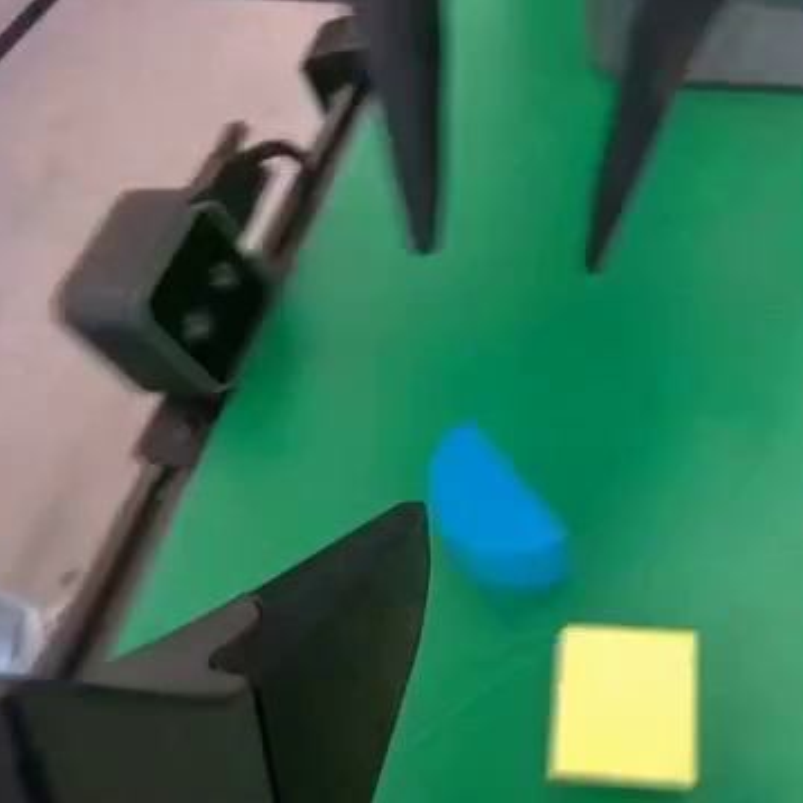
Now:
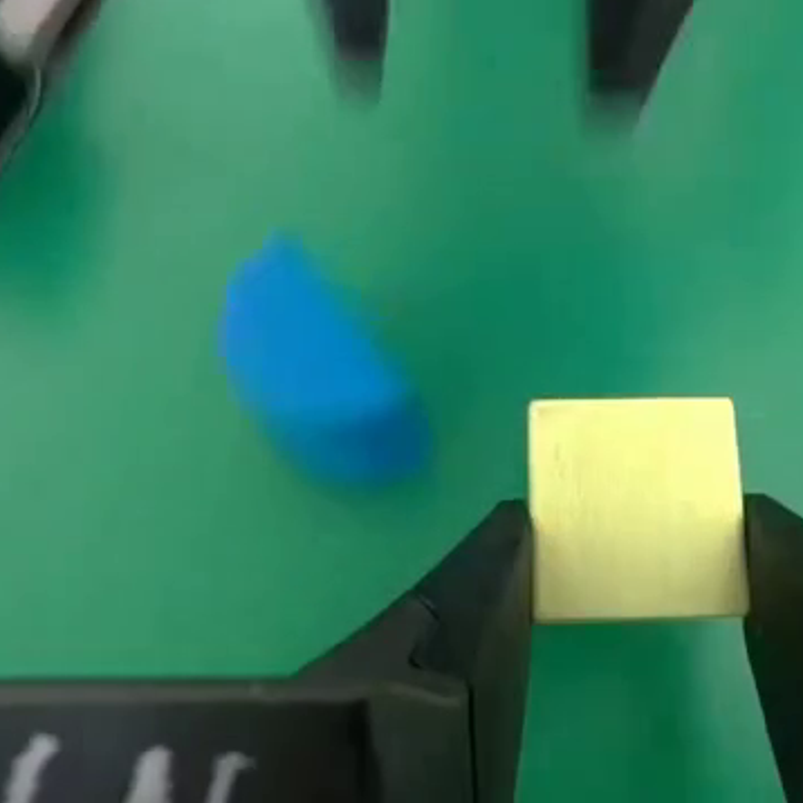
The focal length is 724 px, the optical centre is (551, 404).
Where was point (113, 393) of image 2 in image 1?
[335, 528]
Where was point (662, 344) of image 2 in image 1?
[749, 485]
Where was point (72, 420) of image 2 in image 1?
[307, 549]
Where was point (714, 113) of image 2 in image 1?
[783, 293]
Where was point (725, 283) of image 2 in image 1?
[797, 435]
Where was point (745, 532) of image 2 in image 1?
on the gripper
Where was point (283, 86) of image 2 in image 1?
[447, 284]
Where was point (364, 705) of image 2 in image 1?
on the gripper
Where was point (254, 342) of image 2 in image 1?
[455, 499]
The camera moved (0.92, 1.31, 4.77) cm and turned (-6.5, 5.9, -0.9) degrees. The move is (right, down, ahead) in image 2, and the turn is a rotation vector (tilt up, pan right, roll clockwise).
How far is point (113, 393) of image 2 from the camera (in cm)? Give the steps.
Match in image 1: (335, 528)
Lens distortion: small
Corrected for the turn = (335, 528) rotated by (6.5, -5.9, 0.9) degrees = (253, 444)
Shift in x = 253 - 113 = 140 px
Pixels from centre = 253 - 551 = -298 px
Depth = (focal length * move right - pixels from centre * move ahead) / shift = (724 * 0.92 - (-298) * 4.77) / 140 = (666.08 - (-1421.46)) / 140 = 2087.54 / 140 = 14.9 cm
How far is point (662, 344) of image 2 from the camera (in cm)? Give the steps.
Match in image 1: (749, 485)
Lens distortion: small
Corrected for the turn = (749, 485) rotated by (6.5, -5.9, 0.9) degrees = (669, 404)
Shift in y = 404 - 344 = 60 px
Pixels from centre = 404 - 404 = 0 px
Depth = (focal length * move down - pixels from centre * move ahead) / shift = (724 * 1.31 - 0 * 4.77) / 60 = (948.44 - 0) / 60 = 948.44 / 60 = 15.8 cm
